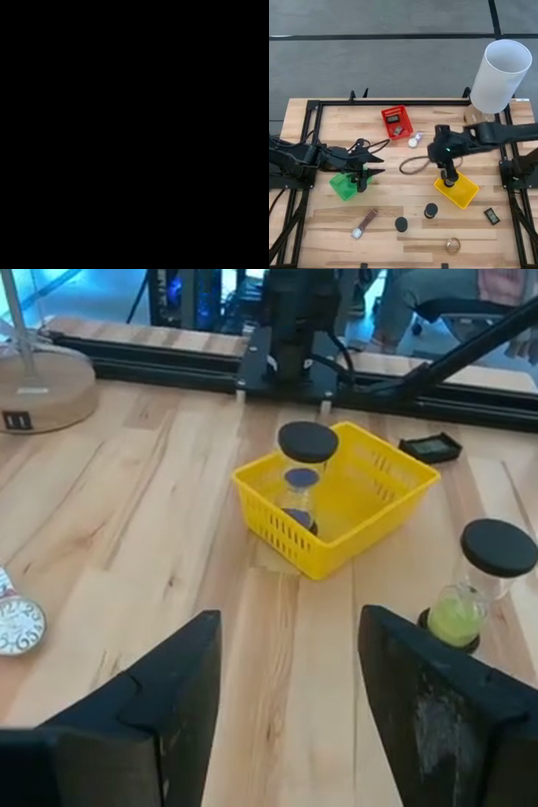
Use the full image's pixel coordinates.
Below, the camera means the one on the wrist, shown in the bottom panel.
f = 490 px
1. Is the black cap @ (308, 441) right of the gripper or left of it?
right
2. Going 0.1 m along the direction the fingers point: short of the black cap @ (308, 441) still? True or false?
true
